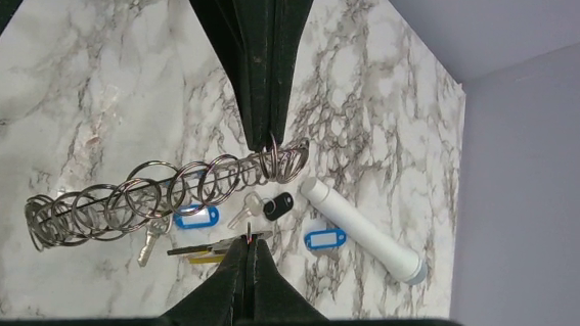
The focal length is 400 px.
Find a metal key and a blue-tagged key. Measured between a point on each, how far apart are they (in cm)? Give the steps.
Metal key: at (254, 203), depth ~ 43.3 cm
Blue-tagged key: at (330, 238), depth ~ 47.1 cm
Difference in the image plane ~ 9.8 cm
Depth difference = 47.1 - 43.3 = 3.8 cm
Total distance = sqrt(difference in the image plane**2 + depth difference**2) = sqrt(9.8**2 + 3.8**2) = 10.5 cm
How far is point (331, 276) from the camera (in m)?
0.50
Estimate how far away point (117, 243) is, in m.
0.34
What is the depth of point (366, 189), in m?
0.57
